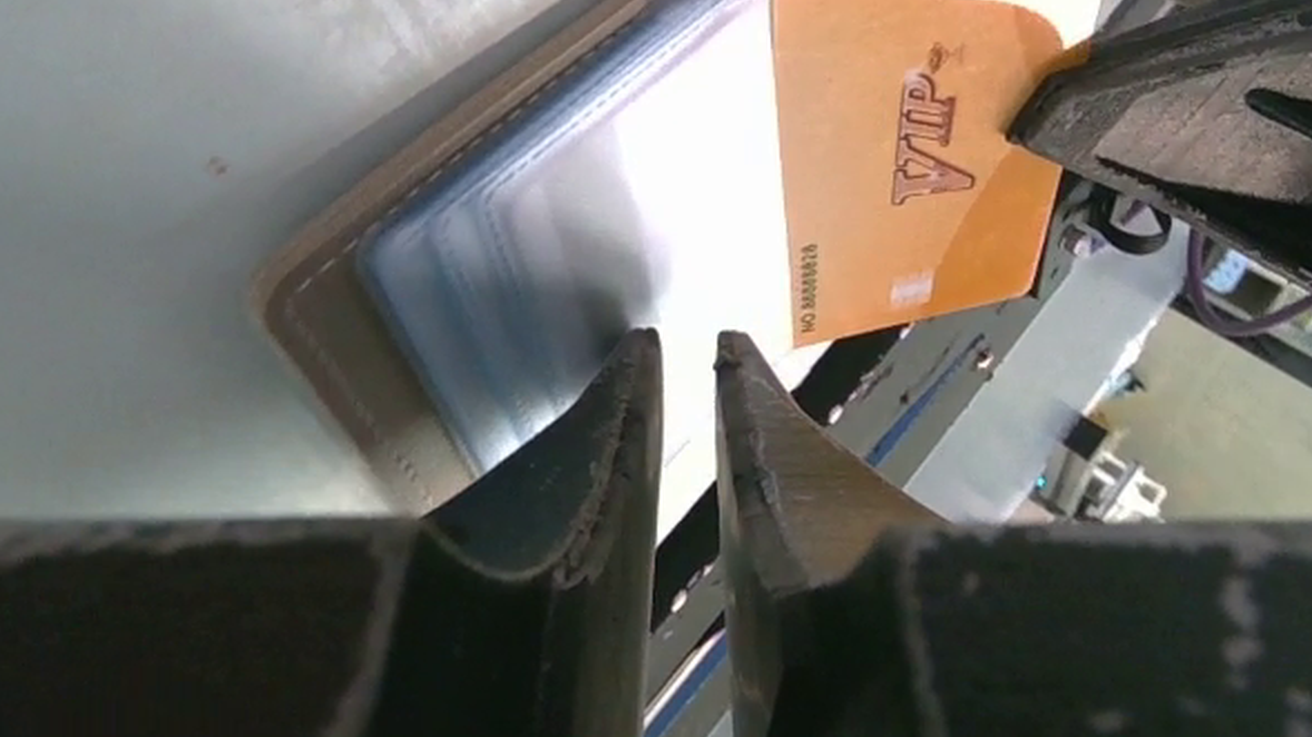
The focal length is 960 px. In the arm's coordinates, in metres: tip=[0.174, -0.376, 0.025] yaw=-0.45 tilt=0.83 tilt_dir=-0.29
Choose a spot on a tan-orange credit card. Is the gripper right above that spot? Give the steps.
Tan-orange credit card: pixel (923, 30)
Going straight down, the gripper lands at: (619, 305)
Gap right in the image ~ 0.048 m
Gap up in the image ~ 0.038 m
Image right, in the arm's axes = (cos(yaw), sin(yaw)) = (cos(-0.45), sin(-0.45)) = (0.900, -0.435)
Image up, in the arm's axes = (-sin(yaw), cos(yaw)) = (0.435, 0.900)
Move = gap right * image right + gap up * image up = 0.048 * (0.900, -0.435) + 0.038 * (0.435, 0.900) = (0.060, 0.013) m
Goal = tip + move = (0.174, -0.376) + (0.060, 0.013) = (0.234, -0.363) m
Length of the move = sqrt(0.060**2 + 0.013**2) = 0.061 m
Lined up (within 0.02 m)? 0.061 >= 0.02, so no
